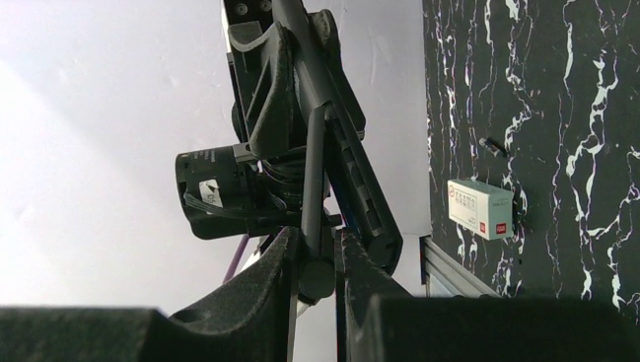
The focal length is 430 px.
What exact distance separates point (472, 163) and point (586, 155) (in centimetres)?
21.6

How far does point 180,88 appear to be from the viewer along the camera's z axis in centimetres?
69.0

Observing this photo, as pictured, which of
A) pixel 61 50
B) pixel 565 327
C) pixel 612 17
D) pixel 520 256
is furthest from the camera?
pixel 61 50

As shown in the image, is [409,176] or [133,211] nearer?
[133,211]

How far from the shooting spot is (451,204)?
58.8 cm

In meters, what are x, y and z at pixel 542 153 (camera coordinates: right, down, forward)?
(0.231, -0.029, 0.431)

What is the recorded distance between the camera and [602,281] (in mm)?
366

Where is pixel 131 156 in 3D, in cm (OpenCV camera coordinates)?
(-30.1, -3.9, 69.9)

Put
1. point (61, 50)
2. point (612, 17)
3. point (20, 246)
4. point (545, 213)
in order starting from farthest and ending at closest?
point (20, 246) → point (61, 50) → point (545, 213) → point (612, 17)

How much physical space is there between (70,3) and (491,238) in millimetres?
678

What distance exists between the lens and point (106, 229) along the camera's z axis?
71.4cm

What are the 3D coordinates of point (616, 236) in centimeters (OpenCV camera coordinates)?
(25.0, 4.6, 34.5)

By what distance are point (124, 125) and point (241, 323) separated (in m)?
0.698

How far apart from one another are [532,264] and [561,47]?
233 mm

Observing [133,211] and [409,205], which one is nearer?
[133,211]

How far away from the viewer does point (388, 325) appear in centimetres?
3.3

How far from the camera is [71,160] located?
68.8 centimetres

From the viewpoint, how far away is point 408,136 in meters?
0.751

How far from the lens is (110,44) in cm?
66.6

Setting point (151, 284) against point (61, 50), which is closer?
point (61, 50)

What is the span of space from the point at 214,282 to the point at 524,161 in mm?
540

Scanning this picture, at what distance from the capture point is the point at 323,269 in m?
0.143

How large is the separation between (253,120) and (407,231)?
0.584 m
